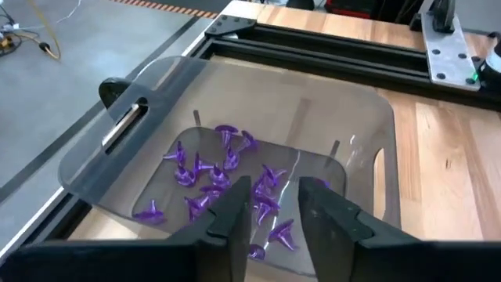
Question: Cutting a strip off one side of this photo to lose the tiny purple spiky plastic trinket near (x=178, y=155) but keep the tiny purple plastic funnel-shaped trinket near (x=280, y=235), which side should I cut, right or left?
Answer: Left

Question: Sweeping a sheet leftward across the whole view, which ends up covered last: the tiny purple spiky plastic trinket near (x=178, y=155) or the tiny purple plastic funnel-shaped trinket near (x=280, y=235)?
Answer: The tiny purple spiky plastic trinket

